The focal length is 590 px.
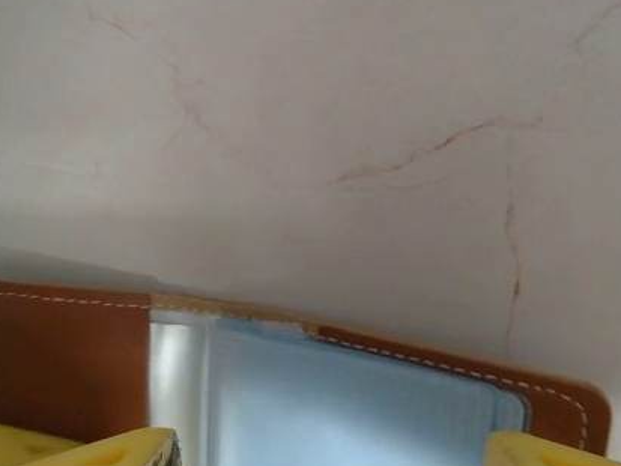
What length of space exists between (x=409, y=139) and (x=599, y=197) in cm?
4.0

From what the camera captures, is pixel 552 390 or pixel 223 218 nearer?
pixel 552 390

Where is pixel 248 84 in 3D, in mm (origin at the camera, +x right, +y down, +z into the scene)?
(-13, -32, 131)

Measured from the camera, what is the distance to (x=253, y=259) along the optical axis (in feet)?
0.445

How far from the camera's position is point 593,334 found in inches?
4.71

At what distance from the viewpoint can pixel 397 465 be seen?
11.2 centimetres

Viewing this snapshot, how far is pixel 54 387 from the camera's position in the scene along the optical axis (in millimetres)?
144

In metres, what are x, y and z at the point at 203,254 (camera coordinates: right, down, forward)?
(-0.025, 0.005, 0.138)

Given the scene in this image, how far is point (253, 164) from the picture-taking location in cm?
13.3

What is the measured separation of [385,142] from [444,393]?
0.053 meters

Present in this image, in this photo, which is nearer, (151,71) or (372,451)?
(372,451)

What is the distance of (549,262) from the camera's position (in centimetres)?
12.0

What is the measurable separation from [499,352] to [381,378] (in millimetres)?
30

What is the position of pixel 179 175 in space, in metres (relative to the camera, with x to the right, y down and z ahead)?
(-0.030, -0.013, 0.138)

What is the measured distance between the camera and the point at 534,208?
12.0cm

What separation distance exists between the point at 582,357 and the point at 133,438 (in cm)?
9.0

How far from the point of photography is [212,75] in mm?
133

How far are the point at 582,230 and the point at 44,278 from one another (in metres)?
0.127

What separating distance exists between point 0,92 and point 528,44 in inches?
4.83

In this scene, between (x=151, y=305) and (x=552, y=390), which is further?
(x=151, y=305)

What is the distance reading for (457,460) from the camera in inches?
4.18
